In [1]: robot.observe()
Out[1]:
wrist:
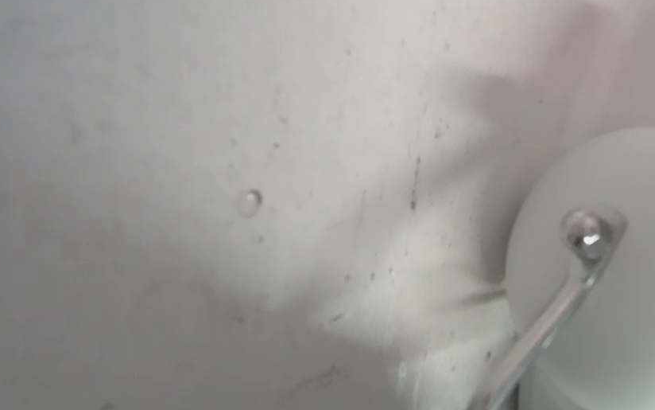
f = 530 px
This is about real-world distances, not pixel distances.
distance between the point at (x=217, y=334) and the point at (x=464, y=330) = 2 inches
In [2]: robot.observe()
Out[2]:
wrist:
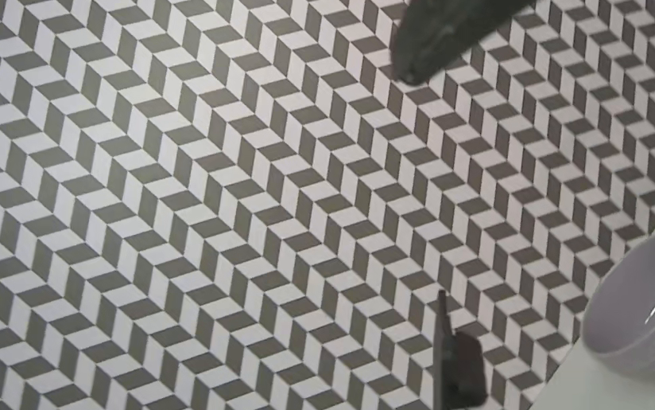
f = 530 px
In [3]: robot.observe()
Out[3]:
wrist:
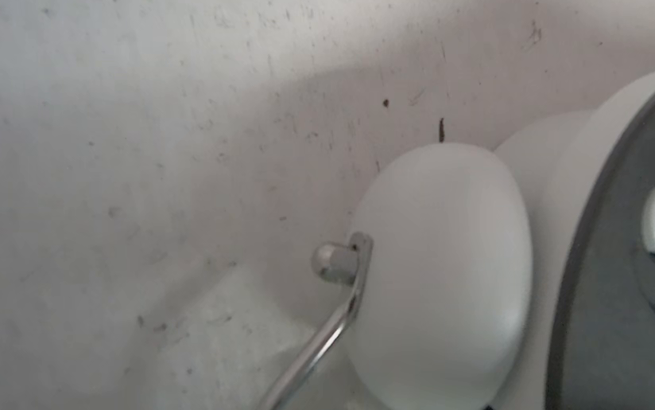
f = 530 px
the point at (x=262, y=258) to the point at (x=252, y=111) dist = 1 inch
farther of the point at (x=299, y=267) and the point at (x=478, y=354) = The point at (x=299, y=267)
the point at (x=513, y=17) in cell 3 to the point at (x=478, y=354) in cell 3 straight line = 4 inches
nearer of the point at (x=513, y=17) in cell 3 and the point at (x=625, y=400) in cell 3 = The point at (x=625, y=400) in cell 3
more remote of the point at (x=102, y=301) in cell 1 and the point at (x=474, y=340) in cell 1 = The point at (x=474, y=340) in cell 1
